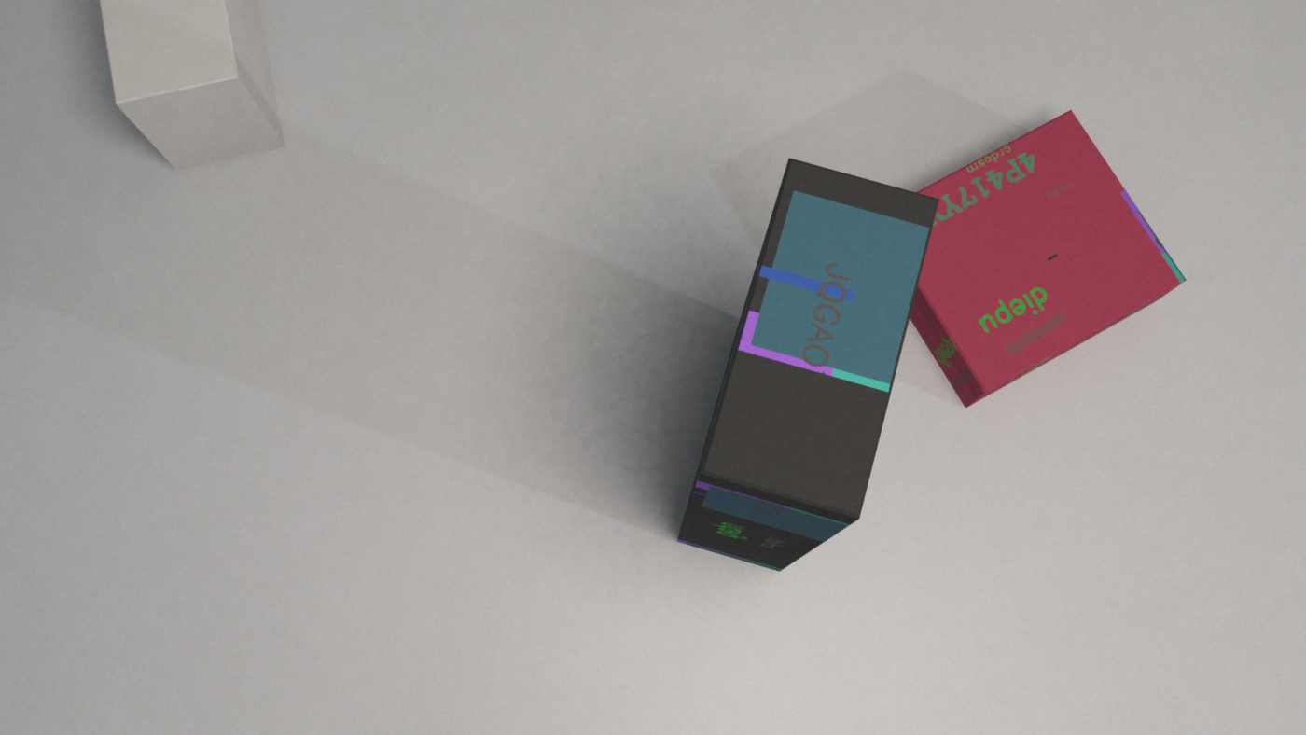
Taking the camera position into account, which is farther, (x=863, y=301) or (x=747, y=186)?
(x=747, y=186)

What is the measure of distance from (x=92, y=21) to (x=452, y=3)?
14.6cm

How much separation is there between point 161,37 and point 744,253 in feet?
0.741

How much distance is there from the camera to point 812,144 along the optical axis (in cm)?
50.7

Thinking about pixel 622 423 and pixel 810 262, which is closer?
pixel 810 262

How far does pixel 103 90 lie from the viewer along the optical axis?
0.508m

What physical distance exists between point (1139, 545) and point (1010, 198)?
13.8cm

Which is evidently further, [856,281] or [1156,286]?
[1156,286]

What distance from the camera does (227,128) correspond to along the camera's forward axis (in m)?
0.476

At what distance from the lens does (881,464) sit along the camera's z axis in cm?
47.7

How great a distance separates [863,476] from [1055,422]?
20.7 cm

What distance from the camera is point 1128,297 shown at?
1.521 feet

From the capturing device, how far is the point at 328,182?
19.68 inches

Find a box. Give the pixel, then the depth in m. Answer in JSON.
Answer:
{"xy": [1032, 258], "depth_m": 0.467}

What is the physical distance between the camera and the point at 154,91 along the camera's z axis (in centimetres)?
44.1

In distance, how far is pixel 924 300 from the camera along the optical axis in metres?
0.465

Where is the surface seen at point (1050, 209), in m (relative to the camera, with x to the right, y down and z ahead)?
(0.148, -0.059, 0.471)

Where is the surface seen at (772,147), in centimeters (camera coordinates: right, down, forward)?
(4.8, -8.8, 50.6)
